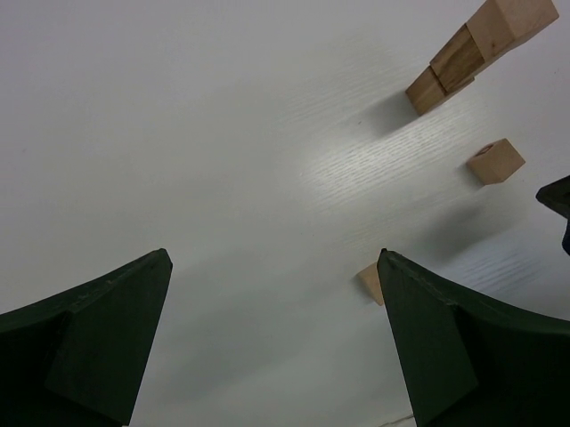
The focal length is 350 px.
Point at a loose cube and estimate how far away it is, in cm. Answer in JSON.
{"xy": [495, 161], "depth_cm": 31.6}
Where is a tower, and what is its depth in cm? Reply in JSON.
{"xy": [472, 49], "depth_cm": 23.3}
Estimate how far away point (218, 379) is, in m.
0.339
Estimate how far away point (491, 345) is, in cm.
6.7
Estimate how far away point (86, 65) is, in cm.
34.4
